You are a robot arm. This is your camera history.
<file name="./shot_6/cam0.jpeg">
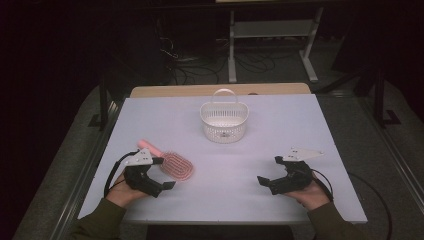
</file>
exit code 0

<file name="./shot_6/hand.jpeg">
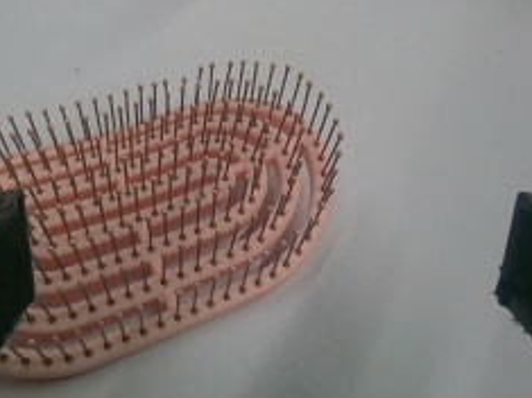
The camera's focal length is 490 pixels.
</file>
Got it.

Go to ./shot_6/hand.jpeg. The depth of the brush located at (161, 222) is 14 cm.
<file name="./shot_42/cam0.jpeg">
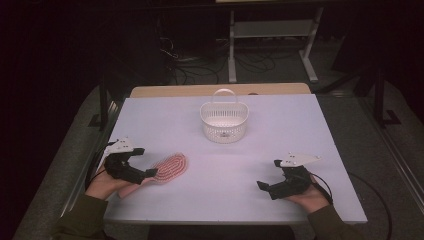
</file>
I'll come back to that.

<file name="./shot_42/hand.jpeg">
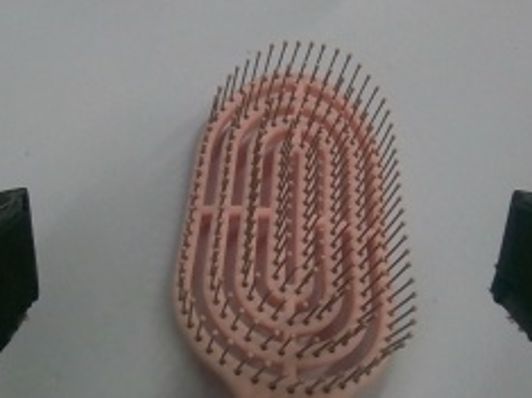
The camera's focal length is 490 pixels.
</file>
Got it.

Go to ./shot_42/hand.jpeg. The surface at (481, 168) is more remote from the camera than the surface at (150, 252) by 4 cm.
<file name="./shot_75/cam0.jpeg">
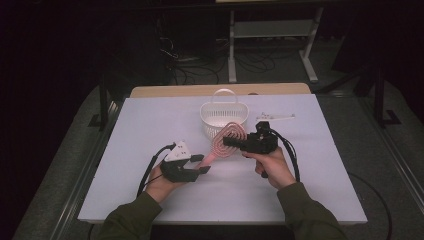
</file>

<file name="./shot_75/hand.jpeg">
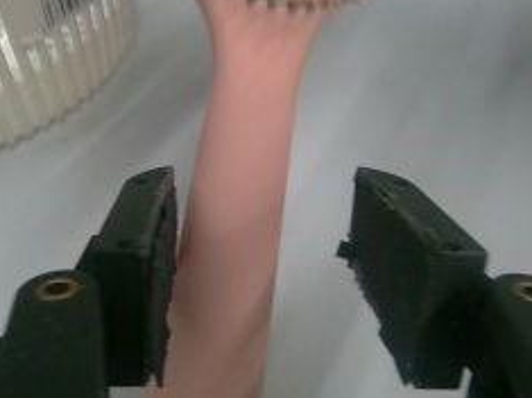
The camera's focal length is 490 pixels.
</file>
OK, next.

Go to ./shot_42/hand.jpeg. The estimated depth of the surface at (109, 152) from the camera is 19 cm.
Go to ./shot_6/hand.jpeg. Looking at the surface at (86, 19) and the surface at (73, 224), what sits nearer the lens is the surface at (73, 224).
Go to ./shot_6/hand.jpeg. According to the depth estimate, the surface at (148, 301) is 13 cm from the camera.
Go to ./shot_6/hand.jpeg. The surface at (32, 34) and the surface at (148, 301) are 13 cm apart.
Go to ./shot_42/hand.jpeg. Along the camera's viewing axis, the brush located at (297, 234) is 17 cm out.
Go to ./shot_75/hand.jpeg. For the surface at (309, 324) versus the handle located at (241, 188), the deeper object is the surface at (309, 324).
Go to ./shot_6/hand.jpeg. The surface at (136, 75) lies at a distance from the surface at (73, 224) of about 7 cm.
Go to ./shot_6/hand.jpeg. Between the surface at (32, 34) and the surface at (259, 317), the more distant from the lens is the surface at (32, 34).
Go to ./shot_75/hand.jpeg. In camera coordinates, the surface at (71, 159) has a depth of 19 cm.
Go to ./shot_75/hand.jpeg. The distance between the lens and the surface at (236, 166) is 11 cm.
